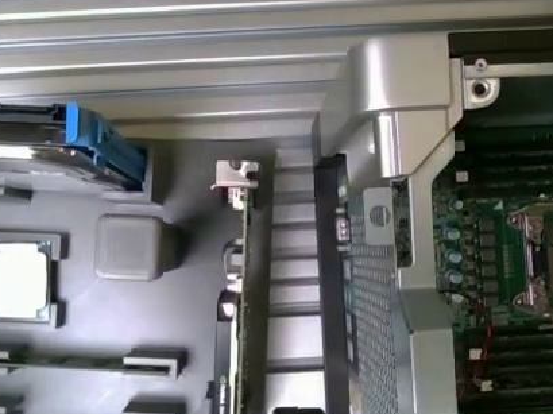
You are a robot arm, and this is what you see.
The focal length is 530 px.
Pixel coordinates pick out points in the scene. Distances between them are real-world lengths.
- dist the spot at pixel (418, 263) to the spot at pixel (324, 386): 17.9 centimeters.
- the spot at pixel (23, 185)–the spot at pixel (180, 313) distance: 13.2 centimeters.
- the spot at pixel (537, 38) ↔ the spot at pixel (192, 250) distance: 24.4 centimeters.
